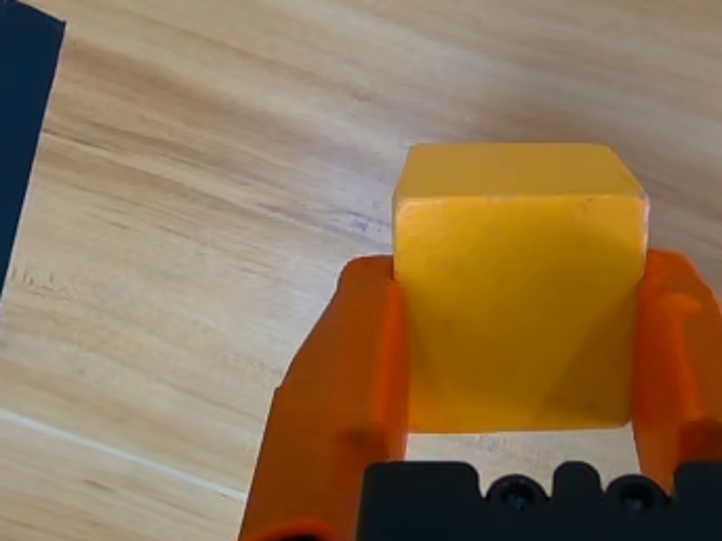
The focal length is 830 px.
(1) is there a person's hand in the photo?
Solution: no, there's no hand in view.
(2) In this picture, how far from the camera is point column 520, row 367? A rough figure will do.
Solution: 14 cm
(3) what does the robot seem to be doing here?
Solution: it seems to be picking up or moving a yellow block with its gripper.
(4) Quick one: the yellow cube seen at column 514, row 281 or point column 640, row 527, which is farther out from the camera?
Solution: The yellow cube seen at column 514, row 281
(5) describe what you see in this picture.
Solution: a yellow cube is held between two orange gripper fingers above a light wooden surface, with a dark blue or black edge at the upper left.
